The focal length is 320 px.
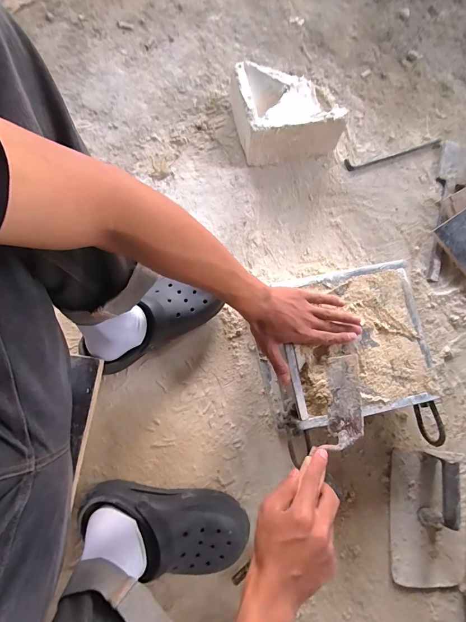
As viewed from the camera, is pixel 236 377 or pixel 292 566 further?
pixel 236 377

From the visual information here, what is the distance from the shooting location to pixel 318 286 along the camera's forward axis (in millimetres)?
513

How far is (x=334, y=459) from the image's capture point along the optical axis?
22.99 inches

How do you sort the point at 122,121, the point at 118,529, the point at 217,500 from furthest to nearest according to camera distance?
the point at 122,121 → the point at 217,500 → the point at 118,529

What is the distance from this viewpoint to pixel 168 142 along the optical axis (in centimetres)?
68.8

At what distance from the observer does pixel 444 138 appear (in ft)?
2.395

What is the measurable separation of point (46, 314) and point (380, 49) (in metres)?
0.968

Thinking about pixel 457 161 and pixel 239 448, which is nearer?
pixel 239 448

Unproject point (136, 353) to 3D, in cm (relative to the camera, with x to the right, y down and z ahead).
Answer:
(-16.0, 7.0, 52.6)

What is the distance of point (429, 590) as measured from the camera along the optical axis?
1.830 feet

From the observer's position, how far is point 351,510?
1.877ft

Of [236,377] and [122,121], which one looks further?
[122,121]

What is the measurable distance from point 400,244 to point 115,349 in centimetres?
61.0

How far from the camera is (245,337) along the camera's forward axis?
24.49 inches

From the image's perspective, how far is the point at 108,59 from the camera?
2.388ft

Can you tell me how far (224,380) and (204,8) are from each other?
883 mm

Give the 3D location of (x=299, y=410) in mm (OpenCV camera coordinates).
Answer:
(101, 150, 479)

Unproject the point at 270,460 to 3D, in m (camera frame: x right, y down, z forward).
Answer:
(0.069, 0.277, 0.587)

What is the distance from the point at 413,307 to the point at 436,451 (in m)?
0.297

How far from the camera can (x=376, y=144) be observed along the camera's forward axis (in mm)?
725

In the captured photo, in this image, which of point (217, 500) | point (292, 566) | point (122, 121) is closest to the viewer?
point (292, 566)

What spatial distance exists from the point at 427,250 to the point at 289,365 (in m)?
0.435

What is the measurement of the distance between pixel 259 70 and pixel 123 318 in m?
0.586
